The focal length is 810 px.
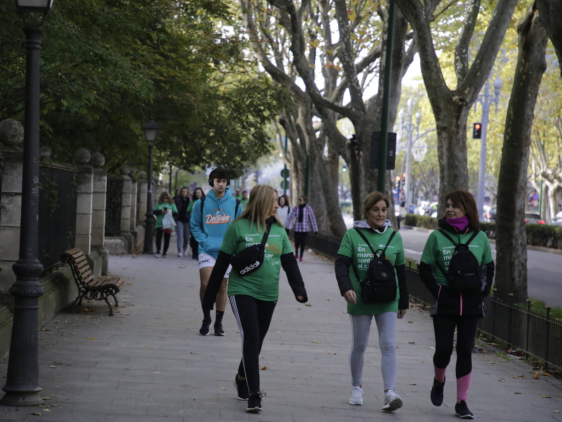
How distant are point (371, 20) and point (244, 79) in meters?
5.16

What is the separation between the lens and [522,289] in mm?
12505

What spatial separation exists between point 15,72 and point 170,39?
15.5 feet

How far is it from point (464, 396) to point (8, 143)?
5.44 m

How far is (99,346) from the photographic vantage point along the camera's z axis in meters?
8.44

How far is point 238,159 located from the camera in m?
35.0

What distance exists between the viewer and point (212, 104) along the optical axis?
25.4 metres

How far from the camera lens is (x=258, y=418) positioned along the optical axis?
5.80m

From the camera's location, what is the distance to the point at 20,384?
5857 mm

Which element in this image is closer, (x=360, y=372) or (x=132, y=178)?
(x=360, y=372)

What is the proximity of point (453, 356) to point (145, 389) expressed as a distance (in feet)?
12.8

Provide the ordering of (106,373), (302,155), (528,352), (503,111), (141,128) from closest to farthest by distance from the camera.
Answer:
1. (106,373)
2. (528,352)
3. (141,128)
4. (302,155)
5. (503,111)

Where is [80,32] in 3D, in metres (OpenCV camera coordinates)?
(-2.65, -2.36, 10.70)

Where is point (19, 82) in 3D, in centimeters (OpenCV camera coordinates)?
(-381, -187, 1176)

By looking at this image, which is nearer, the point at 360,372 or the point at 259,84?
the point at 360,372

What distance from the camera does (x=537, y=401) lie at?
7004 millimetres

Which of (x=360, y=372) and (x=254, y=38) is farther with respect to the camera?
(x=254, y=38)

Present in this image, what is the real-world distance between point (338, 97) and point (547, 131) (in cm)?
2216

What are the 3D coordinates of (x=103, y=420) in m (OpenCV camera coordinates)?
(-1.21, 1.42, 5.51)

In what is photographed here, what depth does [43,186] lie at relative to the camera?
10218mm

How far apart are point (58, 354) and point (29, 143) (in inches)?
105

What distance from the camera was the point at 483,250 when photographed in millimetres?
6208

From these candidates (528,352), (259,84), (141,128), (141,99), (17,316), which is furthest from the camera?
(259,84)
